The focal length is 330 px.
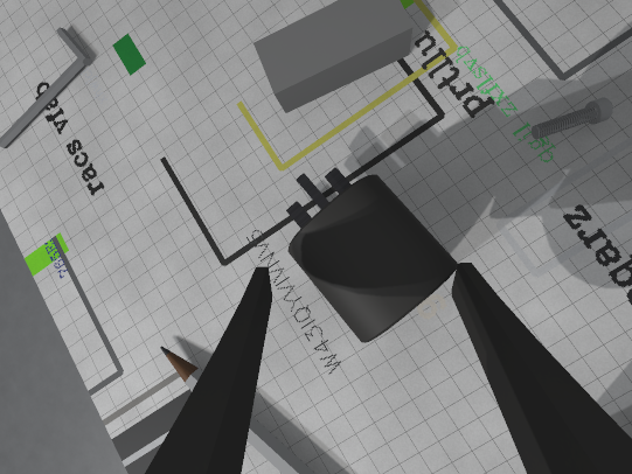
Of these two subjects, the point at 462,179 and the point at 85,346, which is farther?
the point at 85,346

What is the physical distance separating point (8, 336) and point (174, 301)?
4.835 feet

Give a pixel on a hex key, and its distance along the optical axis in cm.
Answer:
(49, 91), 18.7 cm

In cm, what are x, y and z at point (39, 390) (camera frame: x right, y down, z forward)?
(-93.4, 52.2, 115.4)

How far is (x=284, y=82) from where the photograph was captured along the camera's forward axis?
0.146 m

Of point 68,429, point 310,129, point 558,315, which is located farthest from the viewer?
point 68,429

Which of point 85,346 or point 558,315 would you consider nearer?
point 558,315

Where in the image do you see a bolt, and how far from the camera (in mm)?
[575,119], 130 mm

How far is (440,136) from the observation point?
0.147 meters

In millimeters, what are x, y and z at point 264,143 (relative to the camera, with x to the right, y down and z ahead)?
(-24, -46, 164)

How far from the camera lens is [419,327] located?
14.0 cm

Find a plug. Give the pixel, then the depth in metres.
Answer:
(367, 253), 0.106 metres

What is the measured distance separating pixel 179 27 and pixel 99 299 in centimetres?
14.7

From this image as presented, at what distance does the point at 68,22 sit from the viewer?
19.4 cm

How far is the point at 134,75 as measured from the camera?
182mm

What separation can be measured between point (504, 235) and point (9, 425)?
1.650 m

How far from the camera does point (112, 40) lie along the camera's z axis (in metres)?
0.187

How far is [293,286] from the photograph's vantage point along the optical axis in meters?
0.153

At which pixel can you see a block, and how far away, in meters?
[335, 44], 0.143 meters

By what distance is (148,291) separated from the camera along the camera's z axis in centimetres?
16.8

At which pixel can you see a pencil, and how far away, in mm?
(284, 459), 138 mm

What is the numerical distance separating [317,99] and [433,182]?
0.068 meters
